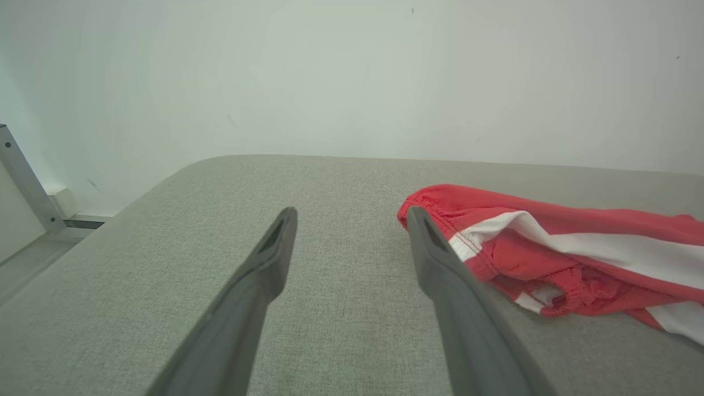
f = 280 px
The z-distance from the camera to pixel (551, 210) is 0.21 m.
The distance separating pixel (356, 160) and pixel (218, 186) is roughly 0.23 m.
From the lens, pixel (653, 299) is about 0.20 m away.
